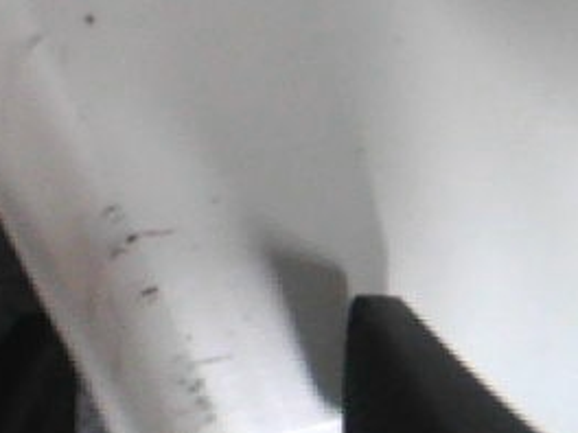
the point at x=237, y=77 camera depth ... 122 millimetres
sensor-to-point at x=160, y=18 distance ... 119 millimetres
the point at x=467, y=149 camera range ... 129 millimetres
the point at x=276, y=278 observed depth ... 131 millimetres
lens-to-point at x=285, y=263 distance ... 130 millimetres
